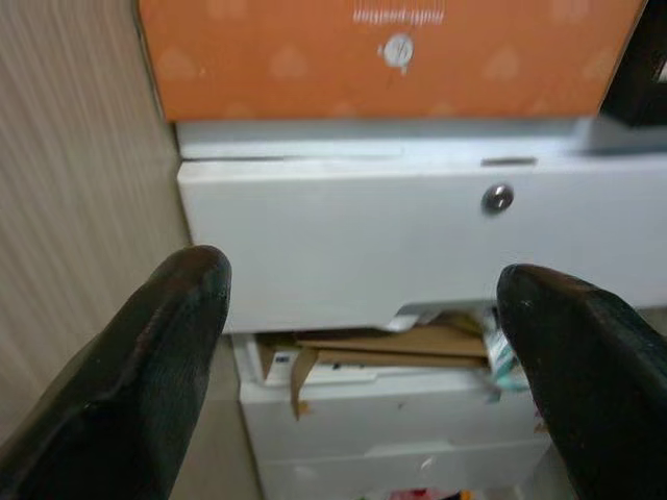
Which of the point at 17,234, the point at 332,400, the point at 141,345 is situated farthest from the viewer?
the point at 332,400

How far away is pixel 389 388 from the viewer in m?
0.453

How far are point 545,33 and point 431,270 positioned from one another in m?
0.169

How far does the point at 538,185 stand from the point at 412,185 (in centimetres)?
8.9

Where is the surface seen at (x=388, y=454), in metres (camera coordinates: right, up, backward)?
(0.065, -0.262, -0.545)

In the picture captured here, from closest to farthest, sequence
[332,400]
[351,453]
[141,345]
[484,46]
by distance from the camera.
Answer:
1. [141,345]
2. [484,46]
3. [332,400]
4. [351,453]

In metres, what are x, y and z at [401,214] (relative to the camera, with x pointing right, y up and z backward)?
(0.044, 0.026, -0.288)

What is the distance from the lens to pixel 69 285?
184 mm

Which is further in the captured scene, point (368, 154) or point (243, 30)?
point (368, 154)

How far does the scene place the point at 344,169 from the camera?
26.9 centimetres

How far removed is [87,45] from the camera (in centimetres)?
19.9

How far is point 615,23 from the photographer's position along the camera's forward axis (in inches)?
9.39

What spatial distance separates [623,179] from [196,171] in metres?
0.288

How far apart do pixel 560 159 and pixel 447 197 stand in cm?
8.0

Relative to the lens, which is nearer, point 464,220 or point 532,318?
point 532,318

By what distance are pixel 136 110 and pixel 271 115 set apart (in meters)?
0.080

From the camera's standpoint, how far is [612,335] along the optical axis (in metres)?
0.065

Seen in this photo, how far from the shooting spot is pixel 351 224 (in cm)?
28.9

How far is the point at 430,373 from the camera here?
45.4 cm

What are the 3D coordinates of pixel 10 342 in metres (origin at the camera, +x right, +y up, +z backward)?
(-0.117, -0.032, -0.150)

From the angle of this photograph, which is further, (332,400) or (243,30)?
(332,400)

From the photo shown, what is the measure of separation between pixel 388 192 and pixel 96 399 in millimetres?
238

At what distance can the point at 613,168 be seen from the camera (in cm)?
28.5
